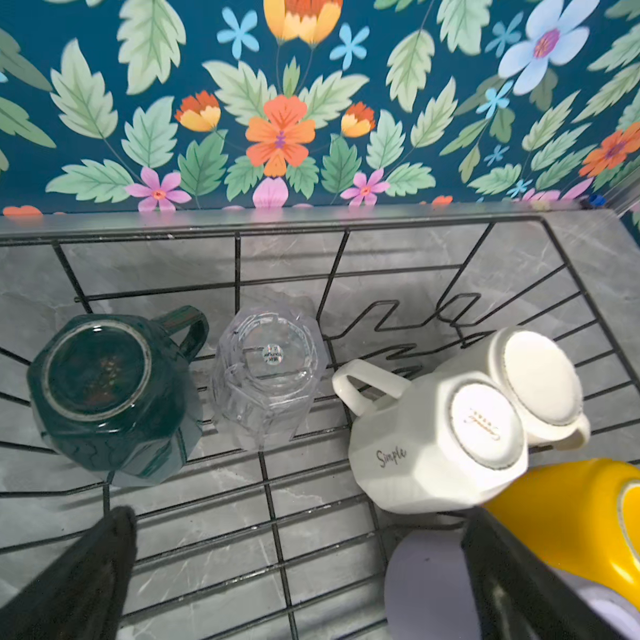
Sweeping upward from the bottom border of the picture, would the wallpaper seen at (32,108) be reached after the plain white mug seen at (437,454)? Yes
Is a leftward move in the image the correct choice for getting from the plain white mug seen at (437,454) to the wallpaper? Yes
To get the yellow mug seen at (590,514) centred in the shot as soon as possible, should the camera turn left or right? Right
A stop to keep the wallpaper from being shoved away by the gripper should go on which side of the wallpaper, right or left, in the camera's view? Left
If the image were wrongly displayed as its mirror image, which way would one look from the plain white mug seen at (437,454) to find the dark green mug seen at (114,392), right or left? Right
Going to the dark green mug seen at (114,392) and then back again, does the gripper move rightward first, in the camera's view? No
